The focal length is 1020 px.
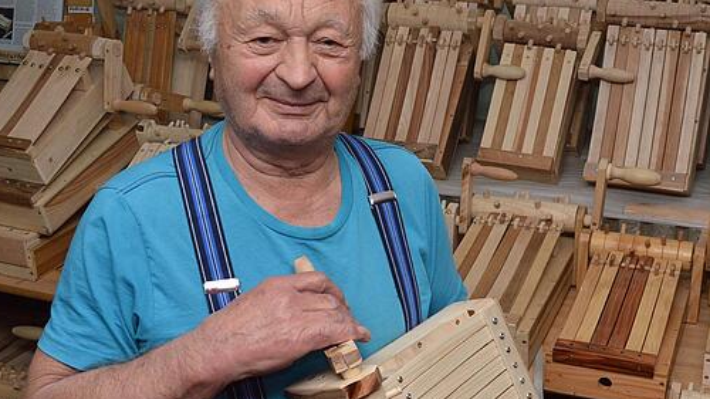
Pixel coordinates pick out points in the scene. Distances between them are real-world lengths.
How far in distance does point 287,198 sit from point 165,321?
1.08 feet

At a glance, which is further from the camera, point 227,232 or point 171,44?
point 171,44

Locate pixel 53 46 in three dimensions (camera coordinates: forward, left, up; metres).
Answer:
(4.26, 1.23, 0.62)

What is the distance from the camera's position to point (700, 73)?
3841mm

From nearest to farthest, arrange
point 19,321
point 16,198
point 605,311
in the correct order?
point 605,311 → point 16,198 → point 19,321

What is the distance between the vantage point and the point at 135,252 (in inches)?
71.1

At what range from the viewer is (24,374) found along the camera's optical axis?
4.07 metres

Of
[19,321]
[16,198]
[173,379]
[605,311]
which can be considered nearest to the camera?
[173,379]

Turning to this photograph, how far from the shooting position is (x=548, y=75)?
402cm

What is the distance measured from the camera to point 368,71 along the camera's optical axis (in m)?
4.39

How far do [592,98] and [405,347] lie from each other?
271 cm

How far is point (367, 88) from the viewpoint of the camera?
14.4 feet

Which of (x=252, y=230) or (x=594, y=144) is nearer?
(x=252, y=230)

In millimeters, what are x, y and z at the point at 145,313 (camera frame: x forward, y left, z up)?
(1812, 368, -200)

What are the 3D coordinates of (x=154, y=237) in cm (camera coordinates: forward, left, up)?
(182, 35, -7)

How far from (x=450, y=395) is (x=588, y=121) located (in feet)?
8.78

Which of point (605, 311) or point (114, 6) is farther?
point (114, 6)

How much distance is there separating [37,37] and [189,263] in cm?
280

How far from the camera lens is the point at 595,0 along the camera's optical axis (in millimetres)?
4068

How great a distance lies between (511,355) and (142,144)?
2218mm

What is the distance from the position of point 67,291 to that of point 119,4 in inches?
131

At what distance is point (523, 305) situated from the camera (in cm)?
320

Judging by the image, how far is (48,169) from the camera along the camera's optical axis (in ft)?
12.7
